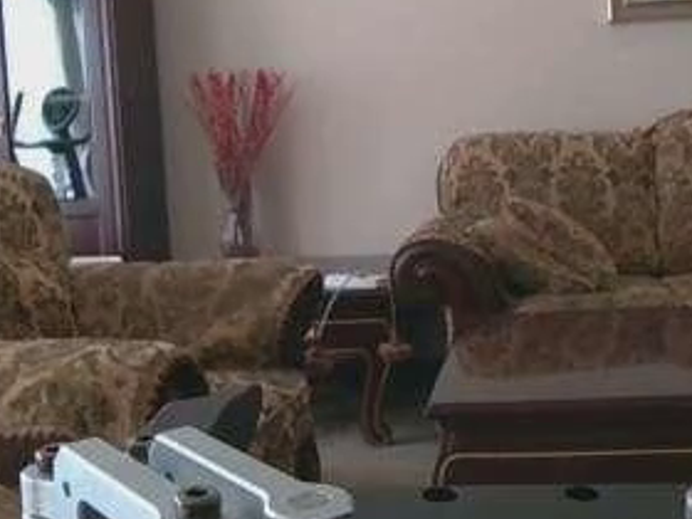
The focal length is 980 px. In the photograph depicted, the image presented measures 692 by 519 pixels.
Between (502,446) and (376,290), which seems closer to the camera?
(502,446)

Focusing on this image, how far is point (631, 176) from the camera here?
125.92 inches

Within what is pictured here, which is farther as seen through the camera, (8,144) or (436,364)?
(8,144)

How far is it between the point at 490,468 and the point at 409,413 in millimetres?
1471

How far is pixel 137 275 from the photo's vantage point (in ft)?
7.915

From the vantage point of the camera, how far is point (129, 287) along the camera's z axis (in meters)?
2.395

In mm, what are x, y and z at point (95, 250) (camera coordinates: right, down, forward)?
(-861, -36, 3456)

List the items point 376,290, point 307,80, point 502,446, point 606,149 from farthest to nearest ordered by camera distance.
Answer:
point 307,80
point 606,149
point 376,290
point 502,446

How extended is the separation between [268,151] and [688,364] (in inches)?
88.19

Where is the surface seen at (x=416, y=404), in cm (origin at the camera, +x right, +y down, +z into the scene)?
(22.6, 45.4, 311.3)

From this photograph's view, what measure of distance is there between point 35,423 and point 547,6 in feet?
8.543

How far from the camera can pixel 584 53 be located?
344.3 cm

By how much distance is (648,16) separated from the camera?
3377mm

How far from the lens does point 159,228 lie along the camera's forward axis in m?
3.719

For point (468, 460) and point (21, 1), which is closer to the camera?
point (468, 460)

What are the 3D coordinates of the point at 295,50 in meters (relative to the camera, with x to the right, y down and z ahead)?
(-0.189, -0.788, 3.640)

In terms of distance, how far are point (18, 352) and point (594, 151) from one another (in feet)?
7.292

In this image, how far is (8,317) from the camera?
77.18 inches

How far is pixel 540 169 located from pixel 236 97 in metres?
1.122

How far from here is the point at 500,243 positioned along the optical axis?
281.4cm

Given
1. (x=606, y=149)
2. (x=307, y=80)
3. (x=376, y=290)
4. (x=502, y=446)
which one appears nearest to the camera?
(x=502, y=446)

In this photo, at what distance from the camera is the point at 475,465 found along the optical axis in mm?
1678

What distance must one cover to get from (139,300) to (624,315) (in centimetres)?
114.4
